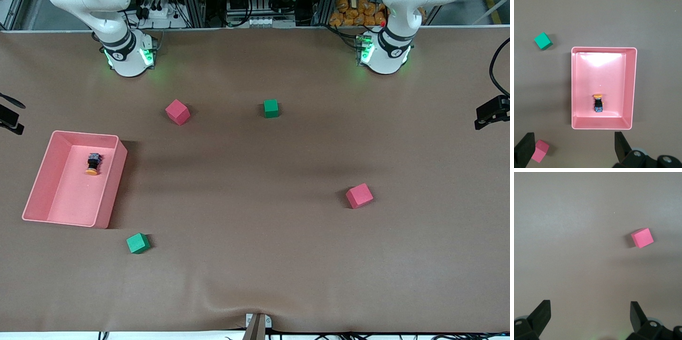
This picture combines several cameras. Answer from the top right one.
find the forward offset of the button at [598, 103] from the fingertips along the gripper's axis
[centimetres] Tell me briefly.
Approx. 42.4 cm.
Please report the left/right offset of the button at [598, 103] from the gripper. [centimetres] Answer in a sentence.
That's 8.1 cm right.
